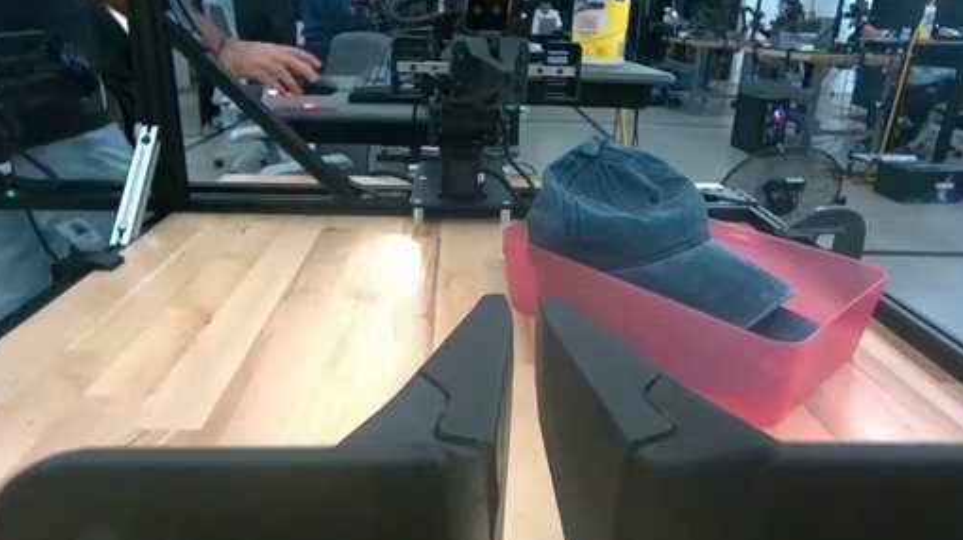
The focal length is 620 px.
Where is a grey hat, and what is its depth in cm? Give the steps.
Pixel: (616, 216)
Edge pixels: (543, 180), (759, 266)
Apparent span = √((759 - 543)² + (266 - 180)²) = 232 px
Real span ≈ 18.3 cm
Depth = focal length × real span / apparent span = 620 × 18.3 / 232 = 48.9 cm
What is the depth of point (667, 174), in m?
0.524
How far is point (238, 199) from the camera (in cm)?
77.7
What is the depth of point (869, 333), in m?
0.515
